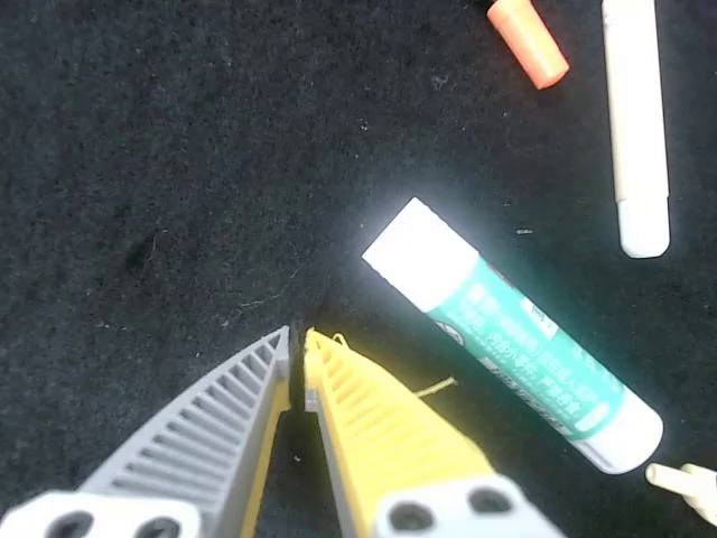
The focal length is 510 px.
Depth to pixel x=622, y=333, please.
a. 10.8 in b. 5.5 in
b

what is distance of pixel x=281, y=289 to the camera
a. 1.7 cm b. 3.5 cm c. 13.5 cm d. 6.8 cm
c

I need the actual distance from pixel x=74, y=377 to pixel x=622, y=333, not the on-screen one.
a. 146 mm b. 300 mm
a

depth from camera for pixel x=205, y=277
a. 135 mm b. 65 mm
a

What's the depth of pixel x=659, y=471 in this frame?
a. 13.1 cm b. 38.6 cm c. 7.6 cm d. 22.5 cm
a

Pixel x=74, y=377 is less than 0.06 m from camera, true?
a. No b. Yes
a

